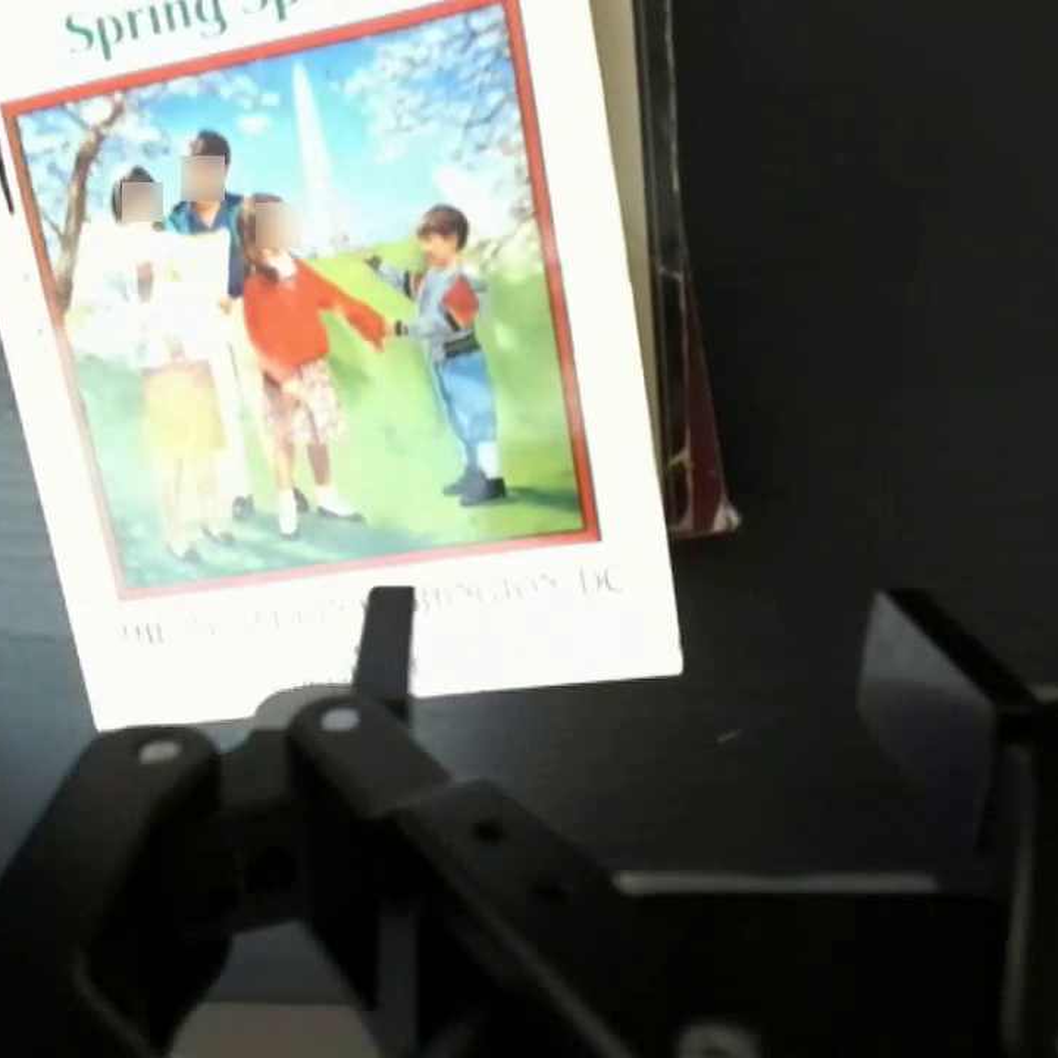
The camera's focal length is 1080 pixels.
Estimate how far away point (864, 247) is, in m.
0.248
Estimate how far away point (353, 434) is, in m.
0.238
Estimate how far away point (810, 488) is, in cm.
26.2
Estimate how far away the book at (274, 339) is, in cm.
24.4
